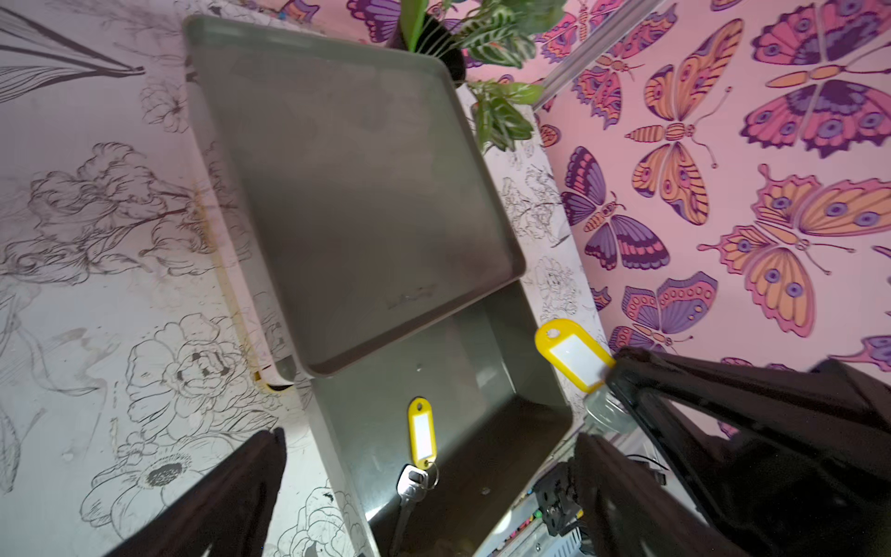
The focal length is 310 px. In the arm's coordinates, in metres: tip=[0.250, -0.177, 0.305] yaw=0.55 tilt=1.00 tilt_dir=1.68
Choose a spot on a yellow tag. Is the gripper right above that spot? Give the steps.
Yellow tag: pixel (422, 434)
Going straight down, the gripper lands at: (329, 433)
Offset right in the image: about 0.084 m
Offset up in the image: about -0.005 m
Image right, in the arm's axes = (cos(yaw), sin(yaw)) = (cos(0.55), sin(0.55)) = (0.853, 0.523)
Image up, in the arm's axes = (-sin(yaw), cos(yaw)) = (-0.523, 0.853)
Move = offset right * image right + offset up * image up = 0.084 * (0.853, 0.523) + (-0.005) * (-0.523, 0.853) = (0.074, 0.040) m
Goal = tip + move = (0.250, -0.177) + (0.074, 0.040) = (0.324, -0.137) m
Distance to move = sqrt(0.074^2 + 0.040^2) = 0.084 m
Lined up (within 0.02 m)? 0.084 >= 0.02, so no
